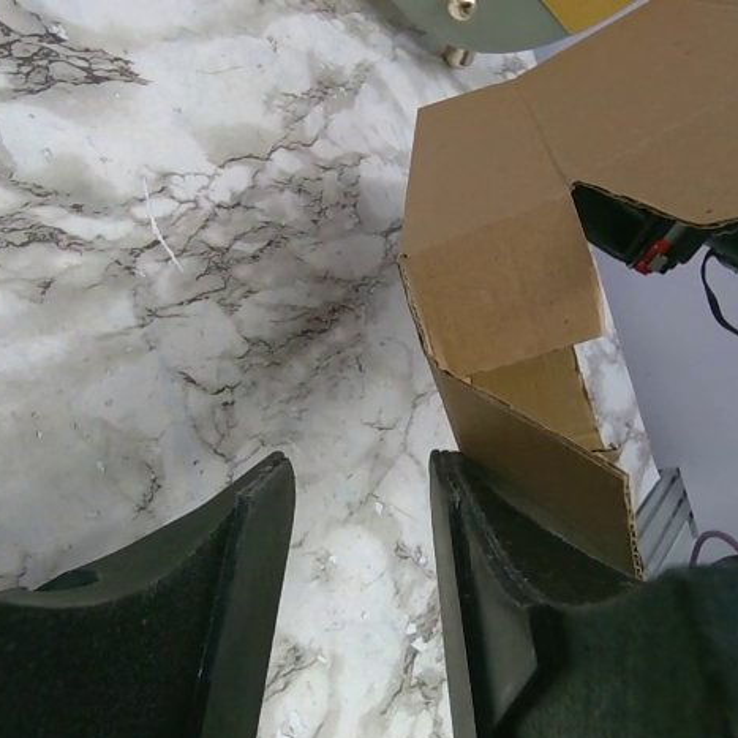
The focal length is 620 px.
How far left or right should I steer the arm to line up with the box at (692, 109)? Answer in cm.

Right by 7.7 cm

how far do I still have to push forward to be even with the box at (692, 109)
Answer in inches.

Approximately 2.3 in

